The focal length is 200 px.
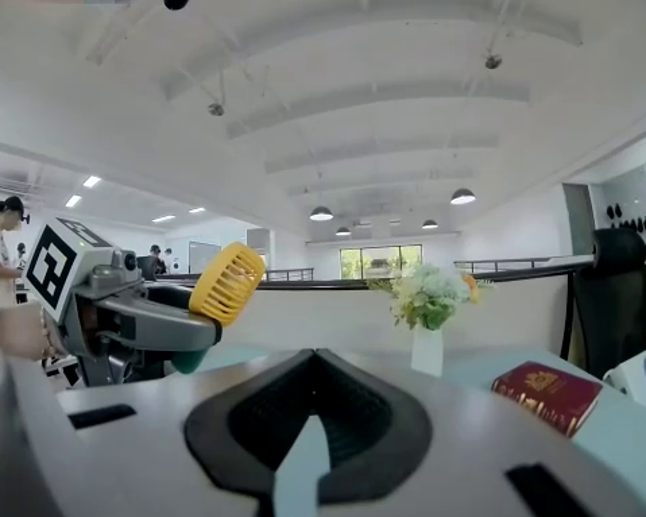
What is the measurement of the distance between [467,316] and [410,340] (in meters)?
0.221

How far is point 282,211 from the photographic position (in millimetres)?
5696

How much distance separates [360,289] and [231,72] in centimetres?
328.1

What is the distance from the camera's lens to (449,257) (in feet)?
19.076

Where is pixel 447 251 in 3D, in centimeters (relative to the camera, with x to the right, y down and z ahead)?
(387.0, -19.0, 583.5)

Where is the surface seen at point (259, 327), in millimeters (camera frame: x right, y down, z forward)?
(-269, 296, 825)

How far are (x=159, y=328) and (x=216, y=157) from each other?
169.21 inches

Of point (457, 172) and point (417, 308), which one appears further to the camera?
point (457, 172)

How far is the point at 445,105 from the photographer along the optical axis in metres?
2.683

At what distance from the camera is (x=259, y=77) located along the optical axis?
7.316 ft

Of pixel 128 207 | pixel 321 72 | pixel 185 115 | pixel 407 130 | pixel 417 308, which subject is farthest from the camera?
pixel 128 207

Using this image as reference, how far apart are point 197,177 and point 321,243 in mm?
4347

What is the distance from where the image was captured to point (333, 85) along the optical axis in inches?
101.23

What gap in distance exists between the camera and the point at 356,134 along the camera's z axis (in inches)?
144.69

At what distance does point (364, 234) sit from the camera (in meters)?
6.609

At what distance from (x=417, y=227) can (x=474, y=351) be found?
20.592ft

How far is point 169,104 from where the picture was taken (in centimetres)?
214.6

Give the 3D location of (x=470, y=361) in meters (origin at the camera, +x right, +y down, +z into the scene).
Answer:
(0.475, 0.333, 0.543)

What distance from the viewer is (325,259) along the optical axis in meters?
6.662

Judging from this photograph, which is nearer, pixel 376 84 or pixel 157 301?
pixel 157 301

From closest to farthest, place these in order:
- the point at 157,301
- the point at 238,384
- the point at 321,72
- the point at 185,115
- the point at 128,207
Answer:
the point at 238,384
the point at 157,301
the point at 321,72
the point at 185,115
the point at 128,207

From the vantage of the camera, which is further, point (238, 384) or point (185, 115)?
point (185, 115)

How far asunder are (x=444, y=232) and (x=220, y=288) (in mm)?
6968
